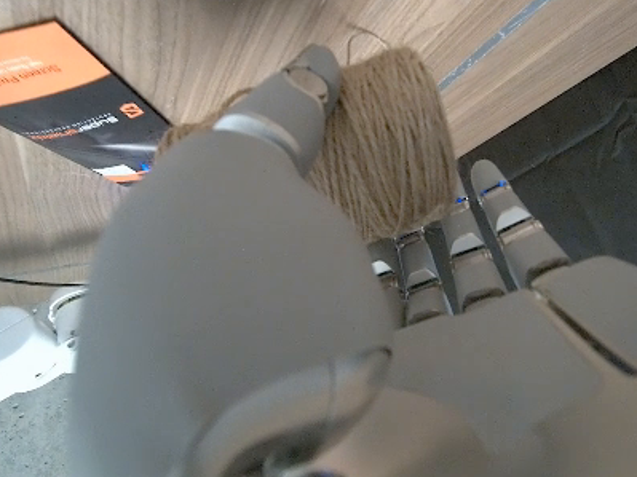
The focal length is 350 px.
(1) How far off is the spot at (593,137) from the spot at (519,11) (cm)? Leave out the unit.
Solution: 28.5
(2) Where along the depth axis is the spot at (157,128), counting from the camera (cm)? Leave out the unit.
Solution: 33.0
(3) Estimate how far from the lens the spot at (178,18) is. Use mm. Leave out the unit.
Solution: 237
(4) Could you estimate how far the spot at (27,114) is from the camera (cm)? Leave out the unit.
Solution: 28.4
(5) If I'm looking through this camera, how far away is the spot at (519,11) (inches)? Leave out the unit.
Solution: 11.7
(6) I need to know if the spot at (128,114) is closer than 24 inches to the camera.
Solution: yes
